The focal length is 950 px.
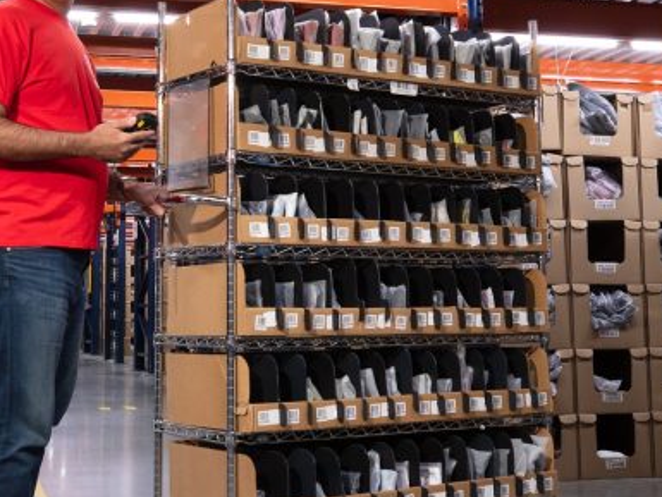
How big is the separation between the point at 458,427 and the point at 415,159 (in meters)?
1.33

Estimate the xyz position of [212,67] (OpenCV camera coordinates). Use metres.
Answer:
(-0.53, -0.80, 4.12)

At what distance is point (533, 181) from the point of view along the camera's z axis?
502cm

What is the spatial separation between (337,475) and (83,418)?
7075 mm

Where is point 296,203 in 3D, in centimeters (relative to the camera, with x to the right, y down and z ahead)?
(-16, -20, 424)

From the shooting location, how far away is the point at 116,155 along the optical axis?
10.3 ft

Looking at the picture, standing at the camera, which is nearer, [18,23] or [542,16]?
[18,23]

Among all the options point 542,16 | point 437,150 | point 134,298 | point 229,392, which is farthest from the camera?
point 134,298

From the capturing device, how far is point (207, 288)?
163 inches

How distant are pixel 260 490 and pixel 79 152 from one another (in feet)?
5.62

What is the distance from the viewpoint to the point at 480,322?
15.6 ft

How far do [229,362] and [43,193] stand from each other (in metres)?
1.12

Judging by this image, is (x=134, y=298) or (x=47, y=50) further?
(x=134, y=298)

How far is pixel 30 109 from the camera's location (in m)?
3.24

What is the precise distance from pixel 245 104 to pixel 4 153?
1.32 meters

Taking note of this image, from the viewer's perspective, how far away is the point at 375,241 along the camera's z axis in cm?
438

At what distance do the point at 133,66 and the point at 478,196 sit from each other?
6.41m

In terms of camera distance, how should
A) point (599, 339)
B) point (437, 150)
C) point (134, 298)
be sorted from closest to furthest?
point (437, 150), point (599, 339), point (134, 298)

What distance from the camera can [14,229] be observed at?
3.18 metres

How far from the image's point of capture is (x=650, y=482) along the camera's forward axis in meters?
7.42

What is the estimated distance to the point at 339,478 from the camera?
4.20 m

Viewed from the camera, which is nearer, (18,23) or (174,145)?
(18,23)

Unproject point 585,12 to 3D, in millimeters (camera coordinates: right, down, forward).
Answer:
(2506, -2351, 9553)
